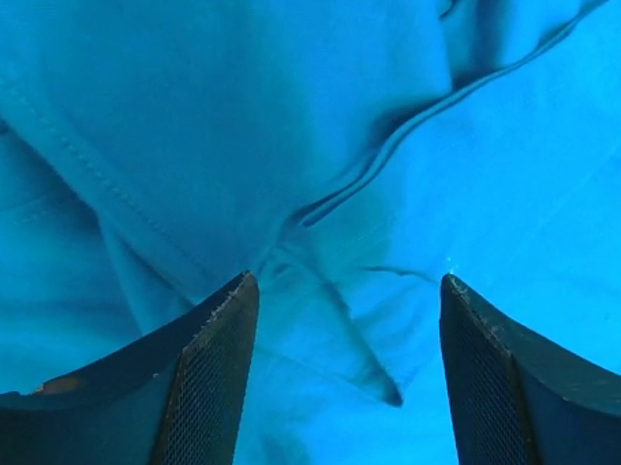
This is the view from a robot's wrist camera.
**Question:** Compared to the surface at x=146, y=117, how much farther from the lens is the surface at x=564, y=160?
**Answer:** Approx. 6.6cm.

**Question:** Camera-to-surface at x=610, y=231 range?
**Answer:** Approx. 23.5cm.

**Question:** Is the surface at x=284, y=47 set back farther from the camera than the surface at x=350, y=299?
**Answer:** No.

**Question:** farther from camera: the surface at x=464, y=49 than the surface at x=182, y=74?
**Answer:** Yes.

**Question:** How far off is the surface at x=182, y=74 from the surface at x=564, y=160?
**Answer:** Approx. 14.6cm.

